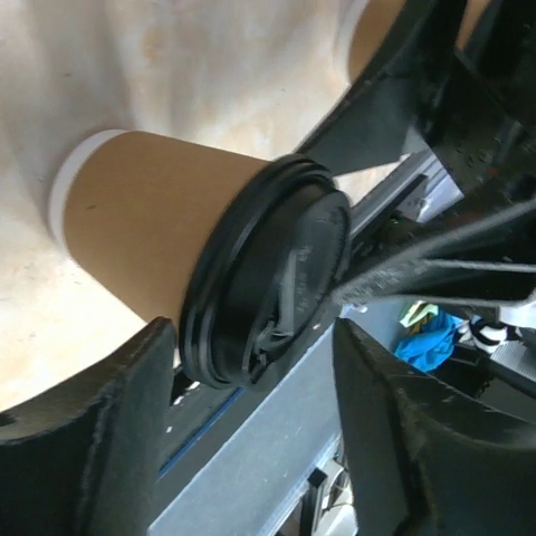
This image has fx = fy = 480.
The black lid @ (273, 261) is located 2.2 centimeters from the end effector's fingertips.
